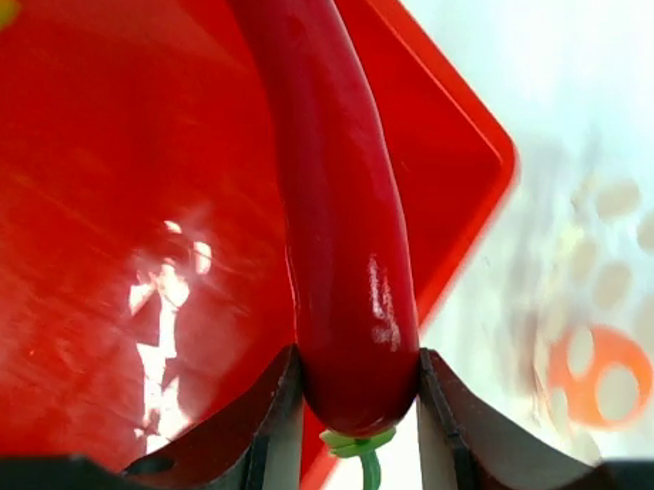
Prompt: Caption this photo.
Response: A gripper holds a shiny red chili pepper with a green stem over a red tray.

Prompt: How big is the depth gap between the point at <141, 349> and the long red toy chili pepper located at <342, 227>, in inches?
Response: 6.4

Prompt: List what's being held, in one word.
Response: Chili

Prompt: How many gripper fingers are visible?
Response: Two

